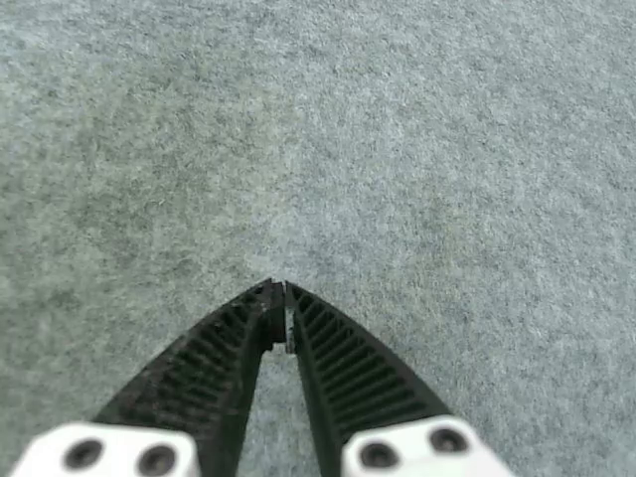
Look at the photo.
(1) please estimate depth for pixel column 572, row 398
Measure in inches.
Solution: 8.0 inches.
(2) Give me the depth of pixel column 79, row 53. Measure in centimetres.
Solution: 19.8 centimetres.
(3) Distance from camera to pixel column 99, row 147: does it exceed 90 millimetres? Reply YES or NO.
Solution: YES.
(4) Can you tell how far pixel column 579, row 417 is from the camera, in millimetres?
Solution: 200 millimetres.
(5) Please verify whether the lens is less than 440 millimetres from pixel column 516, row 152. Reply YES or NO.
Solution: YES.
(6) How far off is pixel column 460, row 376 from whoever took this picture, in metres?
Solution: 0.192 metres.
